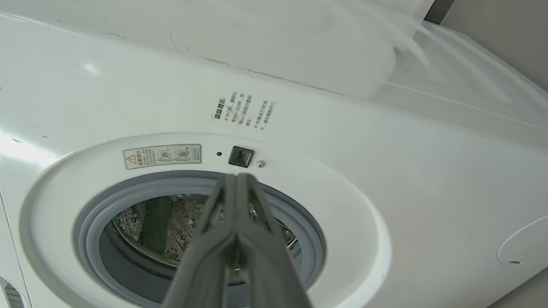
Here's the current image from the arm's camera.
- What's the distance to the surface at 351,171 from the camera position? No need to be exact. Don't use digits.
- three hundred thirty-nine millimetres
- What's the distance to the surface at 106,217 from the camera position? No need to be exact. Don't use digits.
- three hundred seventy-seven millimetres
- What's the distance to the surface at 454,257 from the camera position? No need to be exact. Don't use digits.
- four hundred fifty millimetres
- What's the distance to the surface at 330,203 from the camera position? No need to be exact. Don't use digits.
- three hundred ninety-six millimetres
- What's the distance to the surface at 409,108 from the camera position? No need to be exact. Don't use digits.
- three hundred fourteen millimetres
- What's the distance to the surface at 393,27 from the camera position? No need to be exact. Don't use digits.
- six hundred fifteen millimetres
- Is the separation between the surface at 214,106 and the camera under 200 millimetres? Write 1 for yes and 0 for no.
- 0
